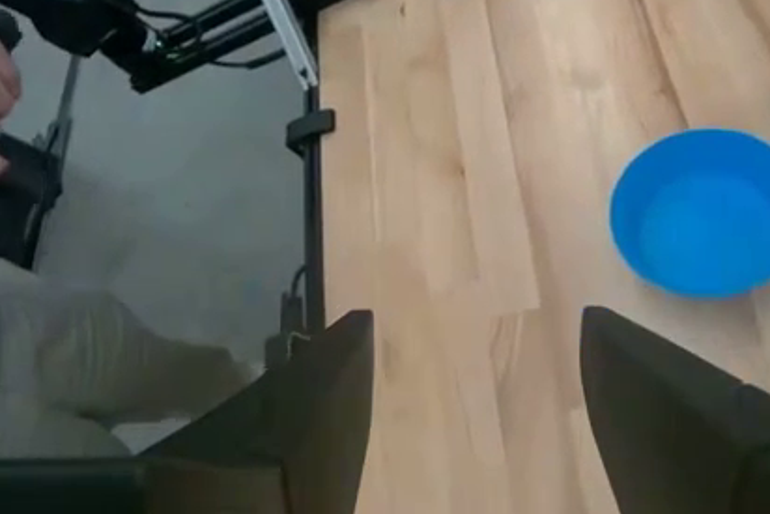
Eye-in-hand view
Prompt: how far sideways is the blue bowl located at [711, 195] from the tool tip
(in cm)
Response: right 19.7

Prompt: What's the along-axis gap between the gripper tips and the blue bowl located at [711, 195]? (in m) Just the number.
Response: 0.324

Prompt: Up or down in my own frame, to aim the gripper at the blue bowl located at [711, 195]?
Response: down

